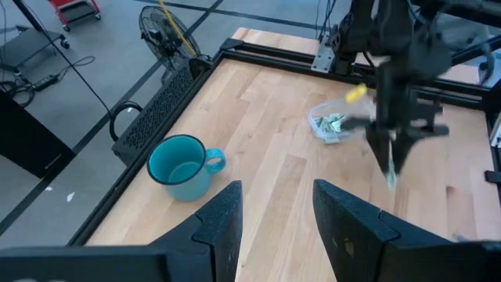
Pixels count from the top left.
From the fingertips, the distance to the handle located at (214, 153) comes to 15.9 inches.
